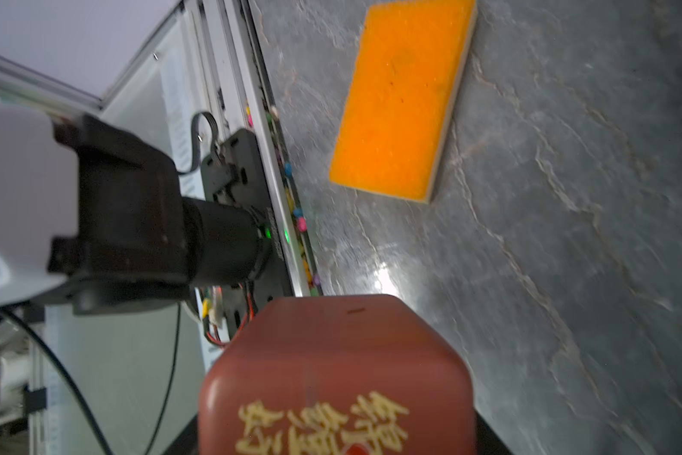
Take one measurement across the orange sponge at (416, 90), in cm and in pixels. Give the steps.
Real span: about 6.6 cm
Edge pixels: (353, 75), (454, 99)
Span in pixels = sqrt((454 - 353)^2 + (99 - 75)^2) = 104 px
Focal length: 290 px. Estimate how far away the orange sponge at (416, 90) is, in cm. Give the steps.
Depth = focal length * real span / span in pixels = 290 * 6.6 / 104 = 18.4 cm
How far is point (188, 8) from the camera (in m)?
0.34
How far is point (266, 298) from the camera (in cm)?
22.9
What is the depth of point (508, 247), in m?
0.15
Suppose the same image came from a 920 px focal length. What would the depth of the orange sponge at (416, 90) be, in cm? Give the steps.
Depth = focal length * real span / span in pixels = 920 * 6.6 / 104 = 58.4 cm
